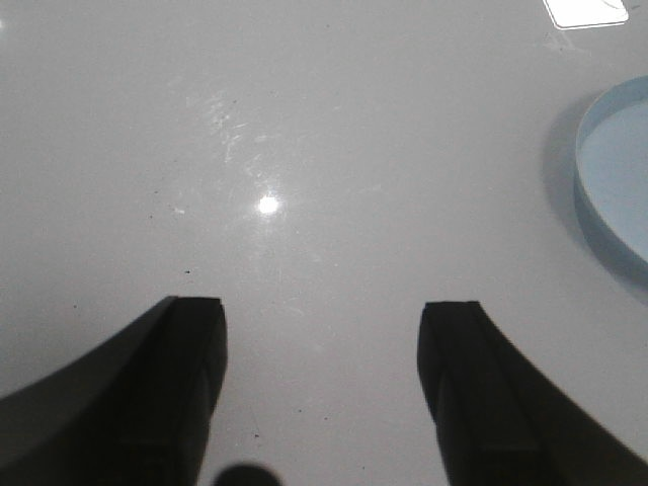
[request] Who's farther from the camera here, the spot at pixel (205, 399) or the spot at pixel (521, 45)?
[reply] spot at pixel (521, 45)
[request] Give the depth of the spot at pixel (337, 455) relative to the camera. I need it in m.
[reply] 0.283
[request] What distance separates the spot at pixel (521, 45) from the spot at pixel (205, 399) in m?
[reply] 0.428
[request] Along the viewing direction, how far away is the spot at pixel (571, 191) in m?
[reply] 0.360
